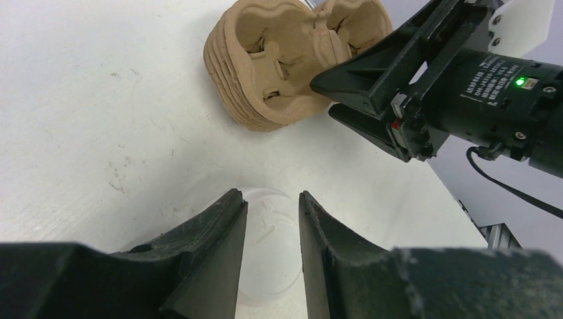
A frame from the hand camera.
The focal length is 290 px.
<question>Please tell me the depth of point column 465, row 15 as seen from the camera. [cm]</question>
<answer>I'd estimate 19.0 centimeters.</answer>
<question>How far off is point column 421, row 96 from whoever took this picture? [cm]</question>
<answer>I'd estimate 17.9 centimeters.</answer>
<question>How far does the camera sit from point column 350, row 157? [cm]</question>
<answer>Roughly 36.9 centimeters.</answer>
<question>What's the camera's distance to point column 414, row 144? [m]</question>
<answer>Around 0.210 meters.</answer>
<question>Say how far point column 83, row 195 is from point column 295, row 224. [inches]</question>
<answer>6.4 inches or so.</answer>
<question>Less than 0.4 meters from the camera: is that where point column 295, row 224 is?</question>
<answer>yes</answer>
